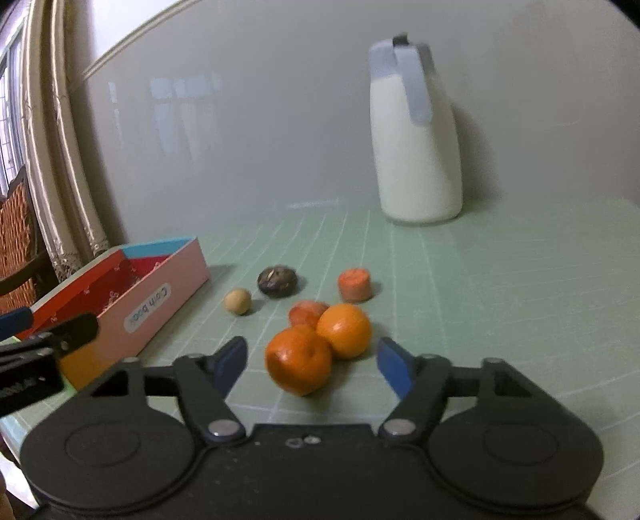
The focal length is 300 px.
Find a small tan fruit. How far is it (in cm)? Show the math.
Location: (237, 300)
Endpoints: (229, 312), (248, 290)
Size in the image = sqrt((248 - 229)^2 + (312 - 290)^2) = 29 px
Physical size ≈ 2.8 cm
Depth = focal length * physical size / size in the image = 300 * 2.8 / 29 = 29.0 cm
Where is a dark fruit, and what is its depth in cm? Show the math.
Location: (277, 281)
Endpoints: (257, 281), (298, 281)
Size in the image = 298 - 257 = 41 px
Physical size ≈ 4.2 cm
Depth = focal length * physical size / size in the image = 300 * 4.2 / 41 = 30.7 cm
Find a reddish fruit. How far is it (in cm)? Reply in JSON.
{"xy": [305, 312], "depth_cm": 22.5}
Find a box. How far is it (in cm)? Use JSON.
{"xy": [151, 296], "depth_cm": 27.6}
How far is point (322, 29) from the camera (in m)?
0.400
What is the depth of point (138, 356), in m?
0.249
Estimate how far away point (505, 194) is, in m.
0.449
